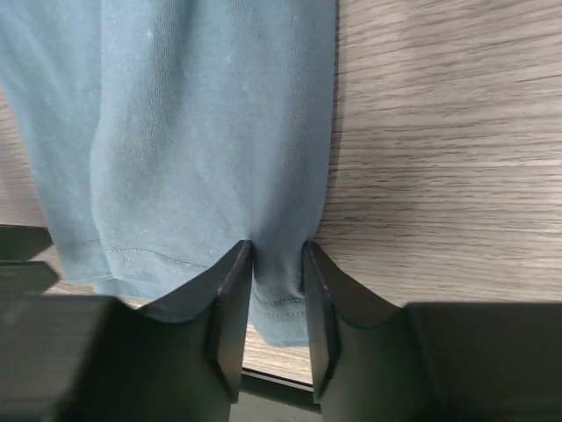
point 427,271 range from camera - 0.132 m.
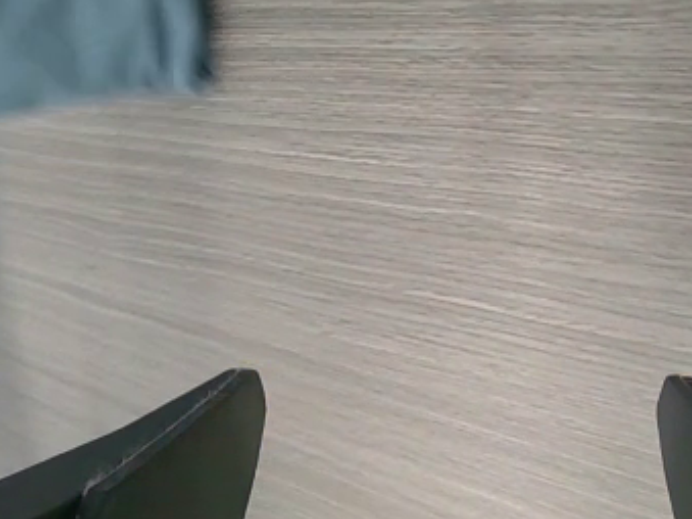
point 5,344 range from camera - 0.594 m.
